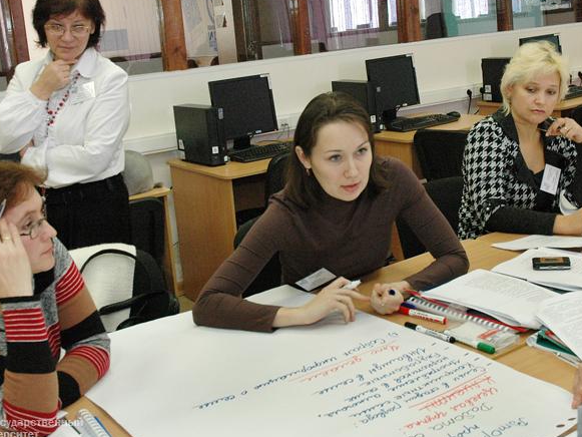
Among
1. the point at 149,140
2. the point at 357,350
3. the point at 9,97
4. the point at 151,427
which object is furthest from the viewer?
the point at 149,140

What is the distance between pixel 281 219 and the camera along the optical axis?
2008 mm

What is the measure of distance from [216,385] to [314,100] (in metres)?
0.95

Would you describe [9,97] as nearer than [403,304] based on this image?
No

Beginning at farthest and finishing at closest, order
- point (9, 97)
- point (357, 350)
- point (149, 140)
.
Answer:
1. point (149, 140)
2. point (9, 97)
3. point (357, 350)

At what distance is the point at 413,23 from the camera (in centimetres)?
571

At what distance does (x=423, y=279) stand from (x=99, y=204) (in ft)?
4.63

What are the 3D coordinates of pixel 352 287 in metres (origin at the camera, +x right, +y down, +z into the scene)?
(0.15, 0.17, 1.81)

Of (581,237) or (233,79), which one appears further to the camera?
(233,79)

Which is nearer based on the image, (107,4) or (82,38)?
(82,38)

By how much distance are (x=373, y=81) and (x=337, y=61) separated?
0.32 meters

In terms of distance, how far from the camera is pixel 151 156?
4.53 metres

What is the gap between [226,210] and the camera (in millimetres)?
4020

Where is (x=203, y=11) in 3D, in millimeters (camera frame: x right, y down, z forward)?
(-585, -1388, 4903)

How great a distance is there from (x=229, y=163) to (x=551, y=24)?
3.87 m

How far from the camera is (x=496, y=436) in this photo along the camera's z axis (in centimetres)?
122

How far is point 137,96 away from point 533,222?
277 centimetres

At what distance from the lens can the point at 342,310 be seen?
5.59 feet

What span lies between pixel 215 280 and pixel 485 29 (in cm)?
502

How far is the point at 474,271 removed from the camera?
6.60ft

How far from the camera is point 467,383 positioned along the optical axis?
4.60 feet

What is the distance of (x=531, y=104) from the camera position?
262 centimetres

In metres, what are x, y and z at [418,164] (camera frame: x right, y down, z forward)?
(0.82, -0.35, 4.76)
